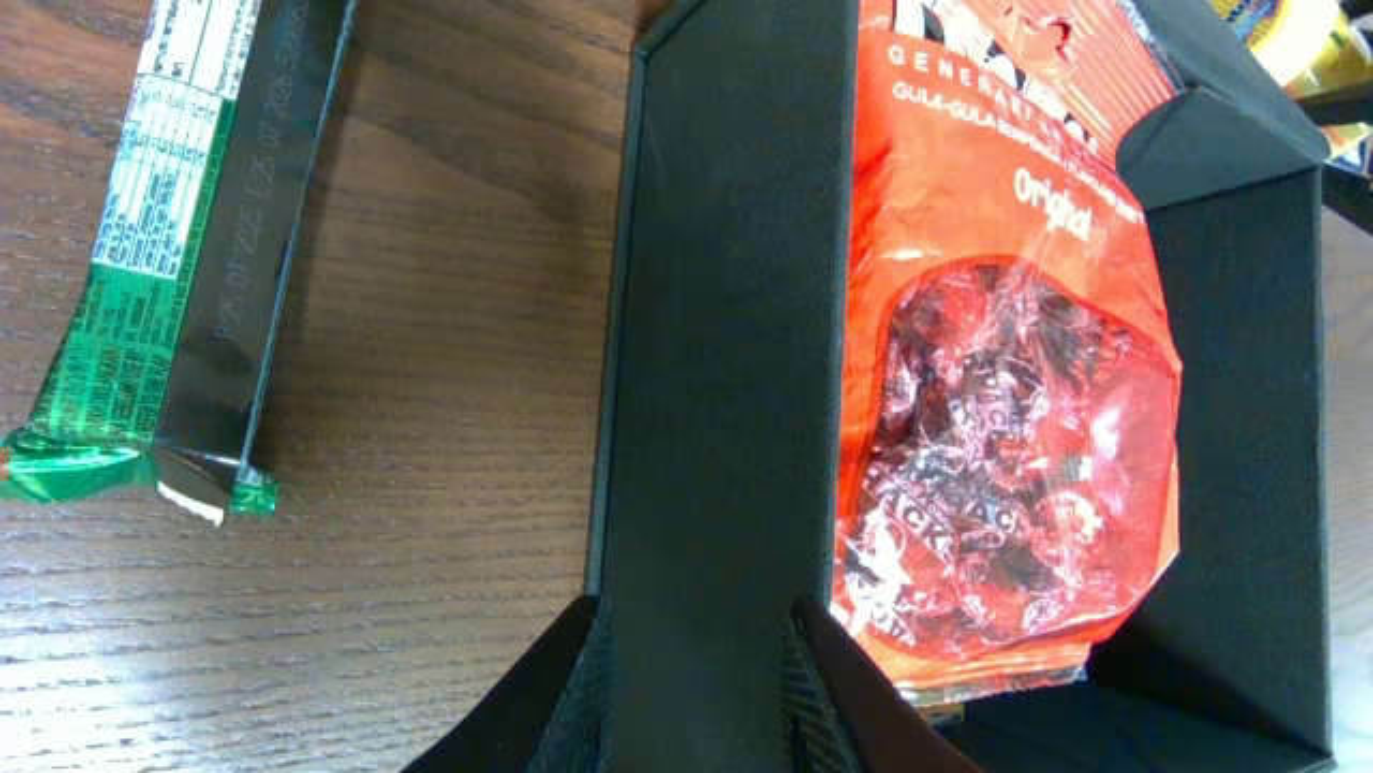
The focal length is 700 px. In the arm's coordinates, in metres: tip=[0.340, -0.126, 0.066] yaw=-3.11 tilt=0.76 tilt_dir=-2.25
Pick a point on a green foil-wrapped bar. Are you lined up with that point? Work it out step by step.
Green foil-wrapped bar: at (185, 237)
Where the gripper would land, going straight down: (510, 558)
Gap right in the image ≈ -0.064 m
Gap up in the image ≈ 0.060 m
Image right, in the arm's axes = (cos(yaw), sin(yaw)) = (cos(-3.11), sin(-3.11)) = (-1.000, -0.032)
Image up, in the arm's axes = (-sin(yaw), cos(yaw)) = (0.032, -1.000)
Move = gap right × image right + gap up × image up = -0.064 × (-1.000, -0.032) + 0.060 × (0.032, -1.000) = (0.066, -0.058) m
New position = tip + move = (0.340, -0.126) + (0.066, -0.058) = (0.406, -0.184) m
Length of the move = √(0.066² + (-0.058)²) = 0.088 m
Lined up (within 0.02 m)? 0.088 ≥ 0.02, so no
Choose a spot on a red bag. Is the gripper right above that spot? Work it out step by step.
Red bag: at (1009, 368)
Where the gripper would land, going straight down: (510, 558)
Gap right in the image ≈ 0.072 m
Gap up in the image ≈ 0.042 m
Image right, in the arm's axes = (cos(yaw), sin(yaw)) = (cos(-3.11), sin(-3.11)) = (-1.000, -0.032)
Image up, in the arm's axes = (-sin(yaw), cos(yaw)) = (0.032, -1.000)
Move = gap right × image right + gap up × image up = 0.072 × (-1.000, -0.032) + 0.042 × (0.032, -1.000) = (-0.071, -0.044) m
New position = tip + move = (0.340, -0.126) + (-0.071, -0.044) = (0.269, -0.170) m
Length of the move = √((-0.071)² + (-0.044)²) = 0.084 m
Lined up (within 0.02 m)? 0.084 ≥ 0.02, so no
